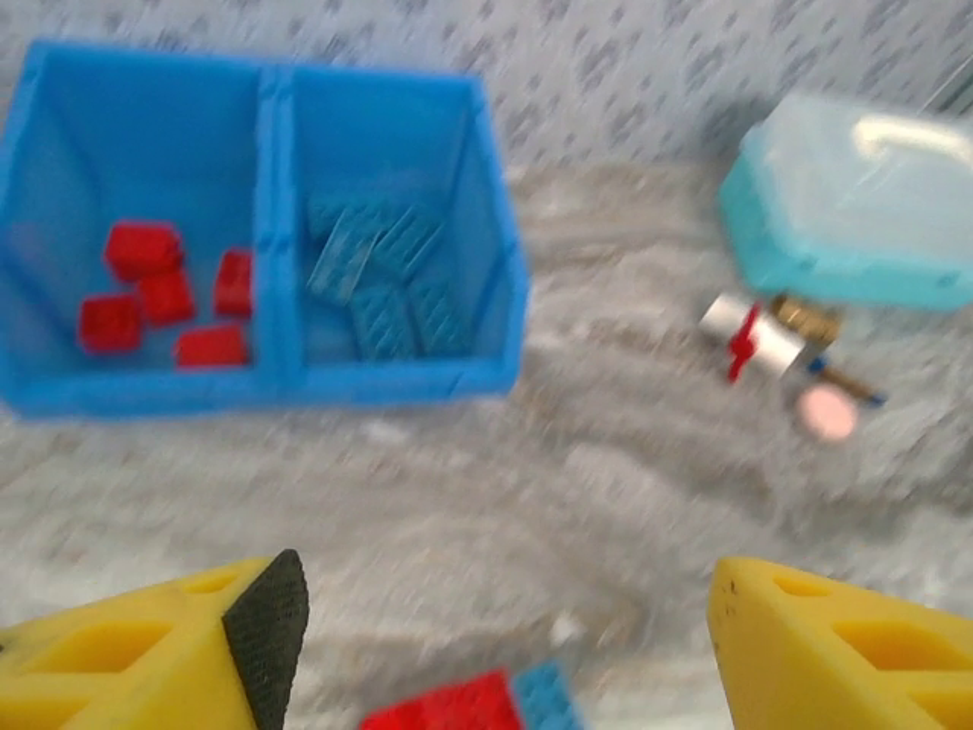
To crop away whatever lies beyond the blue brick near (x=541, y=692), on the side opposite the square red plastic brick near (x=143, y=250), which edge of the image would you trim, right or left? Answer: right
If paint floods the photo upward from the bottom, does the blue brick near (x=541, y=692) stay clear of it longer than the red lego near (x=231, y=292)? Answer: no
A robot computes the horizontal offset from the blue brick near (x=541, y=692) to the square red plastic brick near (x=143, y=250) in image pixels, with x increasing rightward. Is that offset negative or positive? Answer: negative
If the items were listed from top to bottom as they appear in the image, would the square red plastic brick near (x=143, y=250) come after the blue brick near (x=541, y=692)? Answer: no
